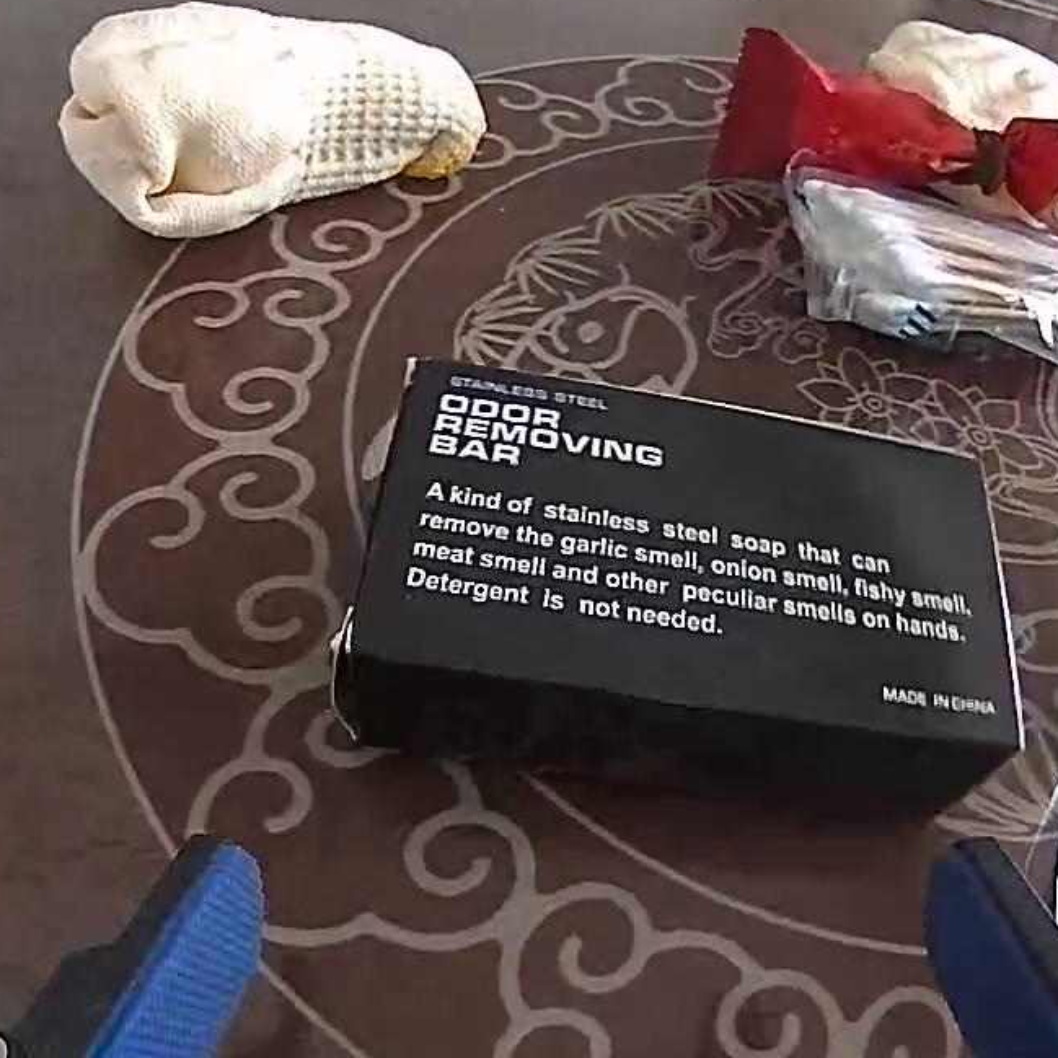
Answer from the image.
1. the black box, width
6.3 centimetres
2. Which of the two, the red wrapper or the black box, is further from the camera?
the red wrapper
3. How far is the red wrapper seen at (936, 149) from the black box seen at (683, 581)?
16.6 centimetres
